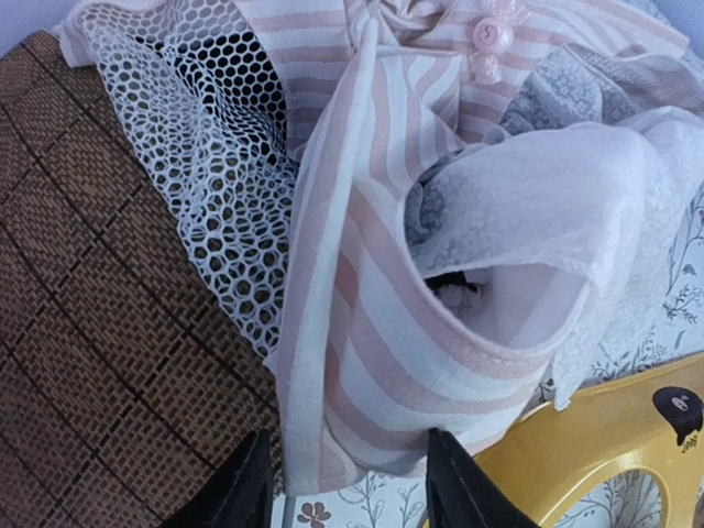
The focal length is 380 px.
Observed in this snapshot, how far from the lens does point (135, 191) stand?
13.3cm

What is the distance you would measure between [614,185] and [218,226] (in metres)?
0.133

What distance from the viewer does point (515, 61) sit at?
0.173 metres

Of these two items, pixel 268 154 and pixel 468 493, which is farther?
pixel 268 154

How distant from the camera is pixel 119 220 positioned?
0.426 feet

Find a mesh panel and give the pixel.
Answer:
[208, 186]

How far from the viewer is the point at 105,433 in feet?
0.364

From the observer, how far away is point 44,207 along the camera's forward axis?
12.5cm

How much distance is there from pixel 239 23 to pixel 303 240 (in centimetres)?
12.7

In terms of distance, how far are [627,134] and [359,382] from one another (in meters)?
0.135

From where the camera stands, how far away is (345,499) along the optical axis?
0.163 m

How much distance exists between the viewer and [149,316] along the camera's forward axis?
0.407ft

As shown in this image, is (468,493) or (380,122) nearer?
(468,493)

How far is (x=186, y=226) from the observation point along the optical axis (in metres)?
0.122

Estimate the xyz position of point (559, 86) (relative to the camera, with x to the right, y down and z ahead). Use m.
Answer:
(0.121, -0.099, 0.176)

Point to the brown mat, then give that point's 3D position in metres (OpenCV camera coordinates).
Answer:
[99,330], at (-0.095, 0.027, 0.120)

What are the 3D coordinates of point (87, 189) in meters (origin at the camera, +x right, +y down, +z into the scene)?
(-0.110, -0.029, 0.130)

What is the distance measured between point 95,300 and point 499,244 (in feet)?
0.475

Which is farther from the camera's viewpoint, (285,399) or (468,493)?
(285,399)
